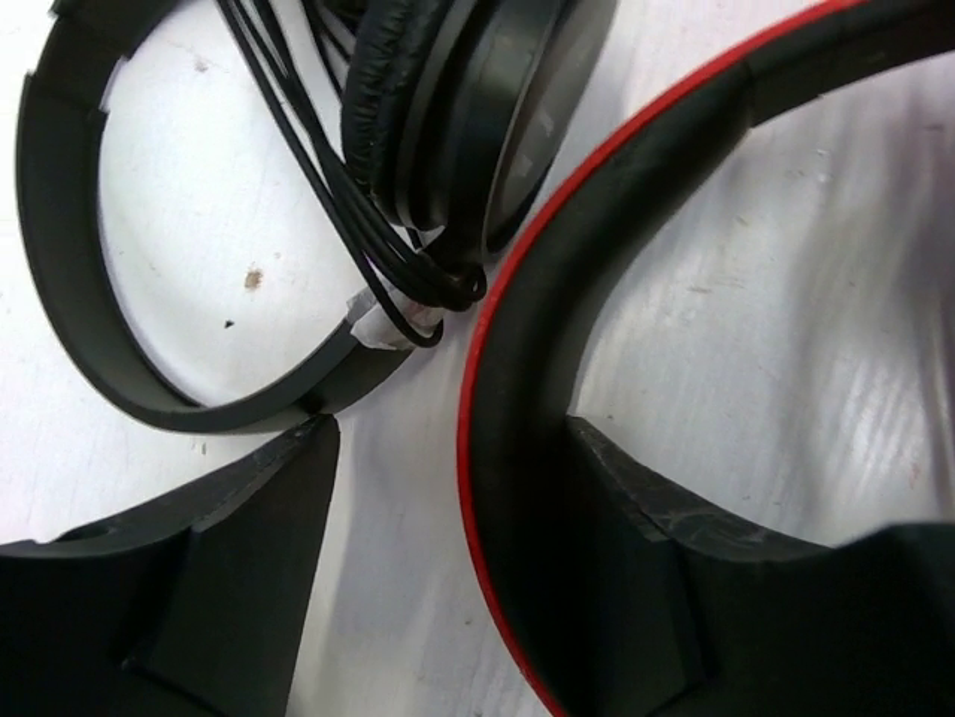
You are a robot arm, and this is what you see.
[request] Am I, at my fingertips, closer than 2 centimeters to the red-edged black headband seen at column 521, row 372? Yes or no?
[reply] no
